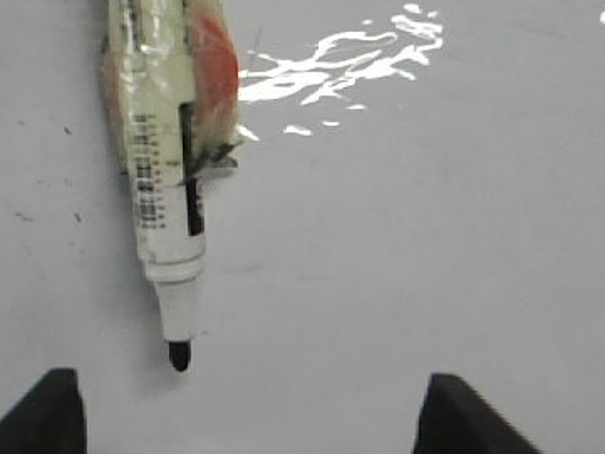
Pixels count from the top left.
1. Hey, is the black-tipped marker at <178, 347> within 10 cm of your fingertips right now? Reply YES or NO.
YES
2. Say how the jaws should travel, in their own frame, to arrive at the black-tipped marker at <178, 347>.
left by 1.5 cm, then down by 2.2 cm, then forward by 5.9 cm
